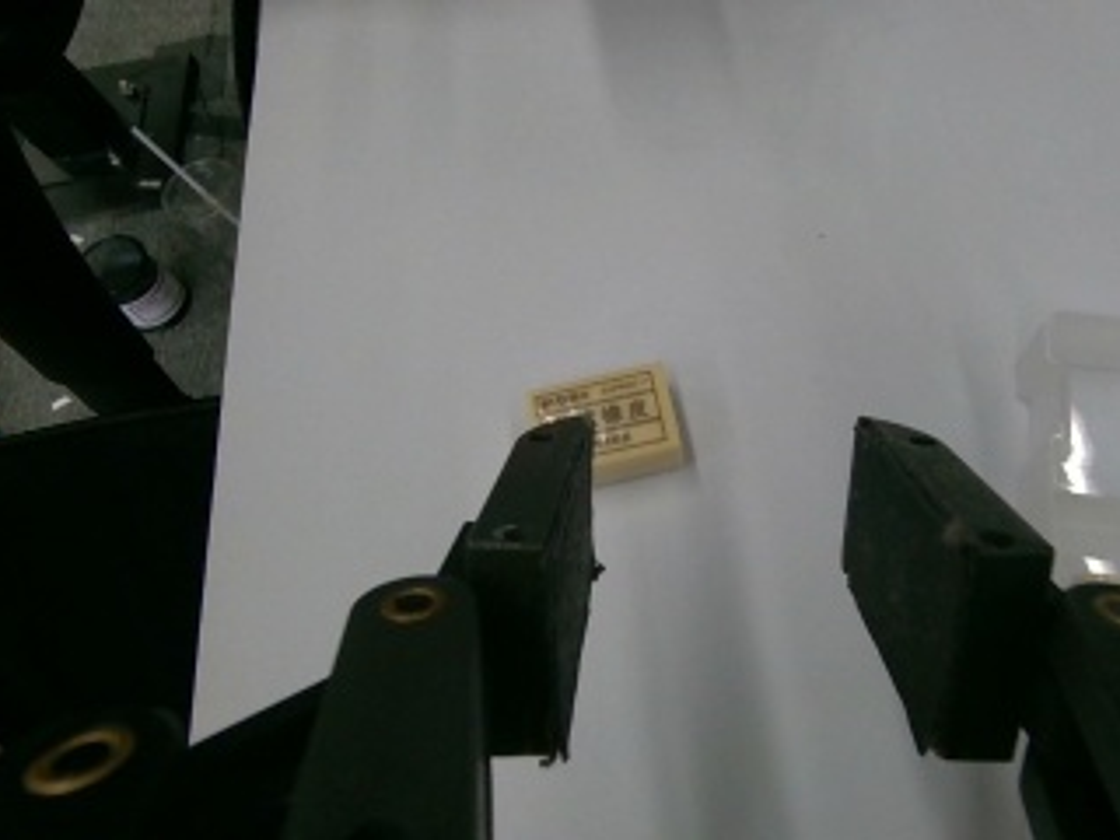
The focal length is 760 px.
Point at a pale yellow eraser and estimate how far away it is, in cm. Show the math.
Pixel: (624, 397)
Edges: (594, 375), (618, 481)
Apparent size = sqrt((618 - 594)**2 + (481 - 375)**2) = 109 px
Physical size ~ 2.5 cm
Distance = focal length * physical size / apparent size = 760 * 2.5 / 109 = 17.4 cm
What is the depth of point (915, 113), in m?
0.214
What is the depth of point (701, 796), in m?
0.150
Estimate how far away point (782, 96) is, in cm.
22.0
